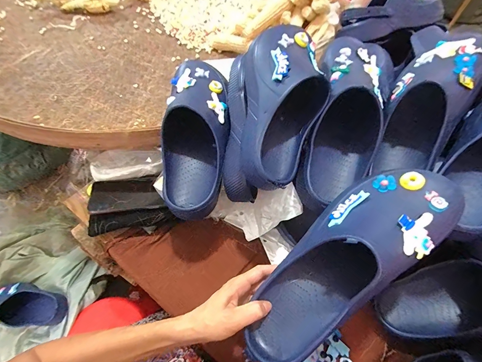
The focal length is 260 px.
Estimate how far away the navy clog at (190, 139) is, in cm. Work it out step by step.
Edge pixels: (194, 59), (194, 220)
Actual span ≈ 26.1 cm
Span in the image = 220 - 59 = 161 px
Depth = focal length × actual span / span in the image = 260 × 26.1 / 161 = 42.1 cm
